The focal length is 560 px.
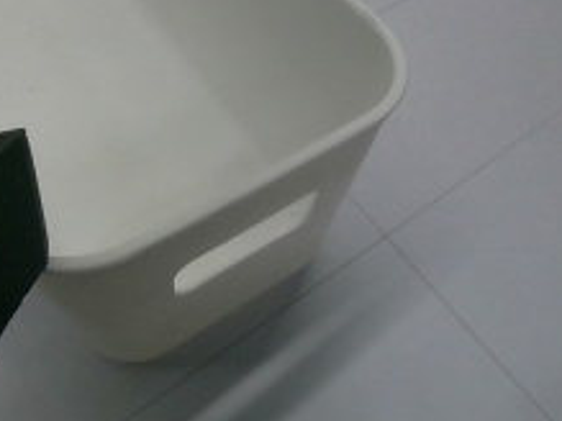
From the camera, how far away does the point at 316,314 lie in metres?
0.20

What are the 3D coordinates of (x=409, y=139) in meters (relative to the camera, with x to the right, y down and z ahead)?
(0.054, -0.030, 0.236)

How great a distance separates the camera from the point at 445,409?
0.18 m

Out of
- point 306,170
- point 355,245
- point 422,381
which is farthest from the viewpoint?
point 355,245

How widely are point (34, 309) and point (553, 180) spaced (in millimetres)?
207

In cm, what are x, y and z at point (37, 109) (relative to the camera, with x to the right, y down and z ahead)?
(-9.9, -4.1, 22.5)

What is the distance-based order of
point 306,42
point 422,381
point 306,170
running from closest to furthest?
point 306,170, point 306,42, point 422,381

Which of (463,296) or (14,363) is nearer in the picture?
(14,363)

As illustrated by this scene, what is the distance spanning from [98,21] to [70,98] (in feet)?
0.15

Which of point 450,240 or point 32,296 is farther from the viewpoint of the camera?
point 450,240

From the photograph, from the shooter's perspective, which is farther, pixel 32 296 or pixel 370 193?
pixel 370 193

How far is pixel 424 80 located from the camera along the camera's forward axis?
0.830 feet

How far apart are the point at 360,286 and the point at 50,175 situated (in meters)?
0.12

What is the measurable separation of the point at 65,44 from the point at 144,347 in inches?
5.88

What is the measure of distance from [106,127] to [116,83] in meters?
0.02

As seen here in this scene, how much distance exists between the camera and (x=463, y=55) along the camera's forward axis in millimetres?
264

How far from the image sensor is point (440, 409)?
0.18 metres

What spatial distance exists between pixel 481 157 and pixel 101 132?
0.16m

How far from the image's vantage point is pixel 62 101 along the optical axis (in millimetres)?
228

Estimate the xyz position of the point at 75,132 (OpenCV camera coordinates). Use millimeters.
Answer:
(-82, -31, 221)

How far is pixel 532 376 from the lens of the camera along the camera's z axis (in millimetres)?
192

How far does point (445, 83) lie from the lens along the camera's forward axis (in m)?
0.25

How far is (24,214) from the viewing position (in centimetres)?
8.5
